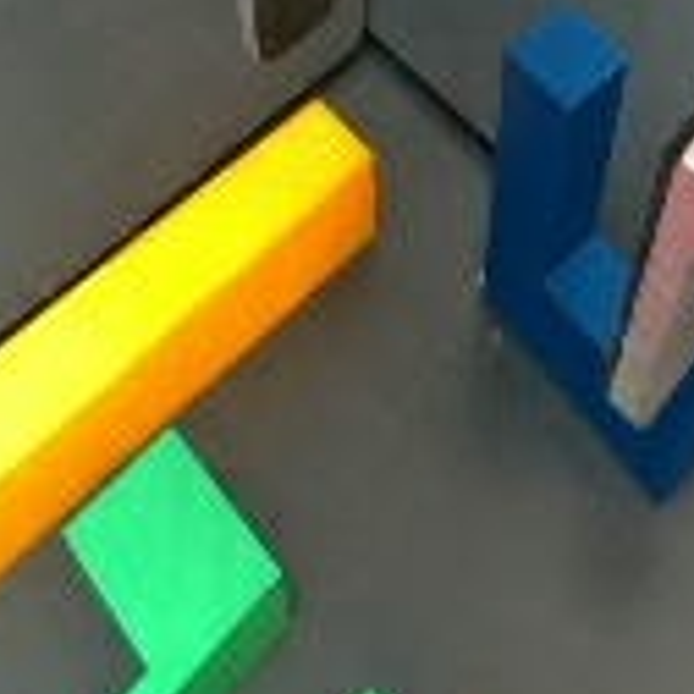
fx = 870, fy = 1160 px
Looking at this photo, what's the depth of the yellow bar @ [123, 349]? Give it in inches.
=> About 12.4 in.
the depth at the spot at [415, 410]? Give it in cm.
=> About 34.4 cm.
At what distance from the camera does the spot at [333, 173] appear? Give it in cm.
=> About 35.3 cm.
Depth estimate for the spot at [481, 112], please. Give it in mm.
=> About 404 mm.
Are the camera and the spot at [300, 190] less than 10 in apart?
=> No.
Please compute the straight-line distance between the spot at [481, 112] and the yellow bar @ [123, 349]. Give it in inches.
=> About 7.4 in.
